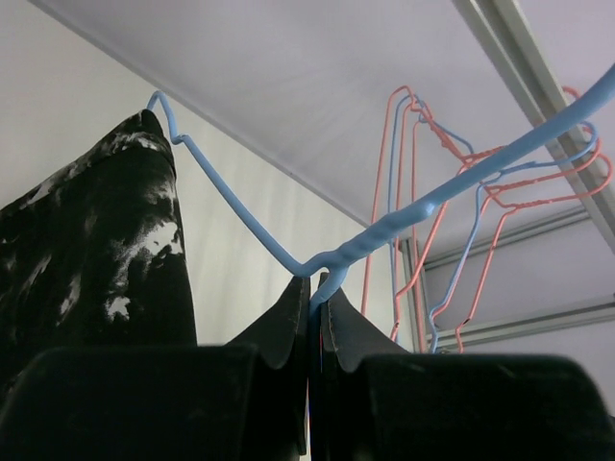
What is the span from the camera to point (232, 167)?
2.323 ft

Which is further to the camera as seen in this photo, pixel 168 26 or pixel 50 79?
pixel 168 26

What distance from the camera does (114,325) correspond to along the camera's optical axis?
194mm

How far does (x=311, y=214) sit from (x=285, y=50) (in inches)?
13.56

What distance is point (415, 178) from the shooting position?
86.6 cm

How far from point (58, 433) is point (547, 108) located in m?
0.38

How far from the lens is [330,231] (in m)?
0.86

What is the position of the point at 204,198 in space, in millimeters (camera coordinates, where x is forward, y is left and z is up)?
(634, 183, 55)

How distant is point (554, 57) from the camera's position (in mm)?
576

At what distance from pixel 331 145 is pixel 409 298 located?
478 millimetres

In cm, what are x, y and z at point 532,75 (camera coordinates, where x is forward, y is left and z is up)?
(28.7, -17.0, 12.0)

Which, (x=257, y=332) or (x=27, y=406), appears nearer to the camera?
(x=27, y=406)

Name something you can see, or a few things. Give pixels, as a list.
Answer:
- blue hanger [423,206]

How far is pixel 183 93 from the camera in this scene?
0.68m

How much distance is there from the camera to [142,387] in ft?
0.10

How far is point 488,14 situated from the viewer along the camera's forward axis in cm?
24.7

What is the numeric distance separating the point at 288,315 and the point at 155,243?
0.484 ft

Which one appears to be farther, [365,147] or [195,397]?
[365,147]
